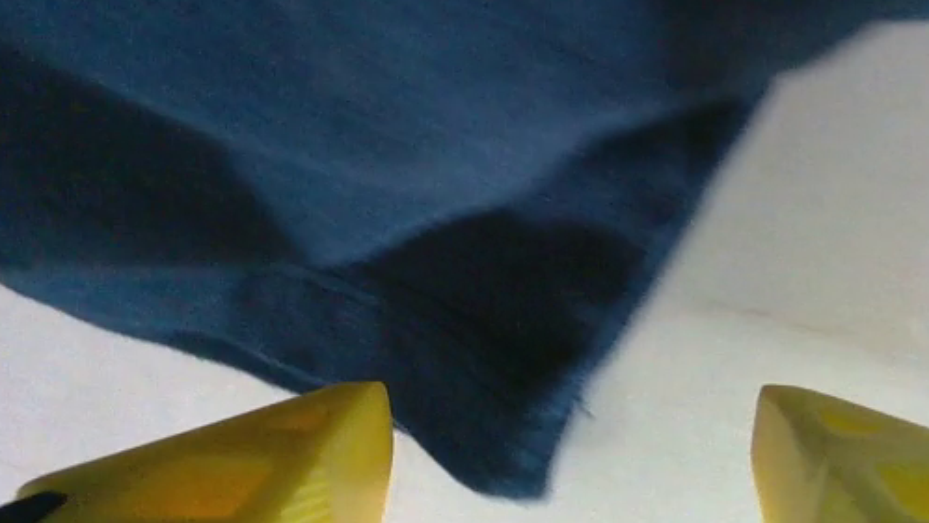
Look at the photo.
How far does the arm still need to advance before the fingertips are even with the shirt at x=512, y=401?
18 mm
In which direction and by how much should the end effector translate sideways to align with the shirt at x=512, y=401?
Left: 10 mm
